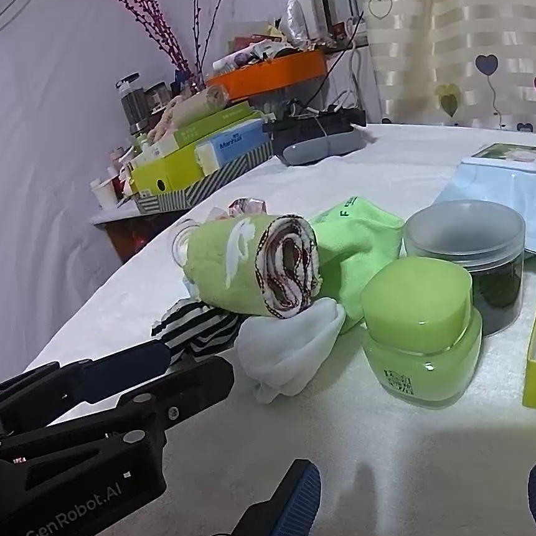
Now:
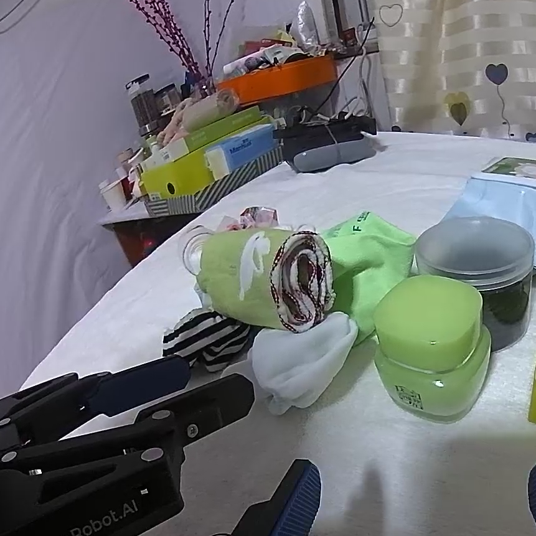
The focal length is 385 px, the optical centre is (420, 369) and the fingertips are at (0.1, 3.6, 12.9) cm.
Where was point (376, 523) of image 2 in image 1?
[370, 514]
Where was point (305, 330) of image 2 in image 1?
[292, 315]
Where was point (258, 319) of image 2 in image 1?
[245, 307]
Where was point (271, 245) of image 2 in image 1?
[256, 230]
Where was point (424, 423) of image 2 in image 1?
[416, 408]
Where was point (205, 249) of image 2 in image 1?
[193, 238]
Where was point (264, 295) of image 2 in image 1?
[249, 281]
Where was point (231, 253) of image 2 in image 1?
[219, 240]
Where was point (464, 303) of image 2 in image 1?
[454, 282]
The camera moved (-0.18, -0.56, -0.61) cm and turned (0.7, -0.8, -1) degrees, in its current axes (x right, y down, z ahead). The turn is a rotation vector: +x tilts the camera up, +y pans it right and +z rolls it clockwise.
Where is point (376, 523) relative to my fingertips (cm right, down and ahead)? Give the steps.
Match in image 1: (370, 514)
Lens distortion: small
Corrected for the turn = (370, 514) rotated by (-0.7, 0.8, 1) degrees = (373, 518)
Parallax in y = 518 − 523 = -5 px, too small to triangulate
Depth by eye ≈ 16.7 cm
Right of the camera ≈ -2.0 cm
Down from the camera ≈ 7.1 cm
Offset = (right, down, depth) − fingertips = (-2.0, 7.1, 16.7) − (0.1, 3.6, 12.9) = (-2.1, 3.5, 3.8) cm
If I closed now, would that point be between the fingertips? no
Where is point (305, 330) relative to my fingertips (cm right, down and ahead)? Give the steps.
Match in image 1: (292, 315)
Lens distortion: small
Corrected for the turn = (292, 315) rotated by (-0.7, 0.8, 1) degrees = (299, 318)
Parallax in y = 318 − 330 = -12 px
Pixels from centre = 318 − 369 = -51 px
Depth = (focal length × move down − pixels from centre × move ahead) ÷ parallax = (385 × (-0.56) − (-51) × (-0.61)) ÷ (-12) = (-215.6 − 31.11) ÷ (-12) = -246.71 ÷ (-12) = 20.6 cm
Right of the camera ≈ -6.4 cm
Down from the camera ≈ -2.2 cm
Offset = (right, down, depth) − fingertips = (-6.4, -2.2, 20.6) − (0.1, 3.6, 12.9) = (-6.5, -5.8, 7.7) cm
If I closed now, would that point be between the fingertips? no
